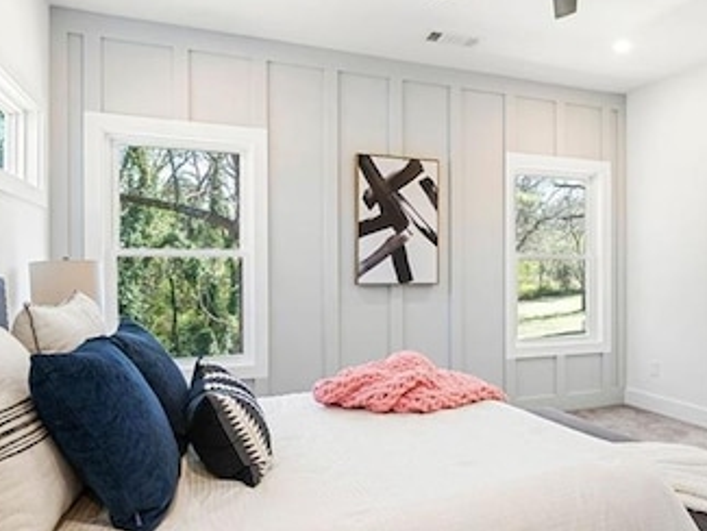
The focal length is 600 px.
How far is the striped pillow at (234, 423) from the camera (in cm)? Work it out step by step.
Edge pixels: (223, 366), (223, 480)
Actual size ≈ 32.3 cm
Size in the image = 480 - 366 = 114 px
Depth = focal length × actual size / size in the image = 600 × 32.3 / 114 = 170.0 cm
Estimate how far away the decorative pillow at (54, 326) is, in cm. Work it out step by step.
Edge pixels: (13, 334), (104, 315)
Actual size ≈ 28.4 cm
Size in the image = √((104 - 13)² + (334 - 315)²) = 93 px
Depth = focal length × actual size / size in the image = 600 × 28.4 / 93 = 183.2 cm
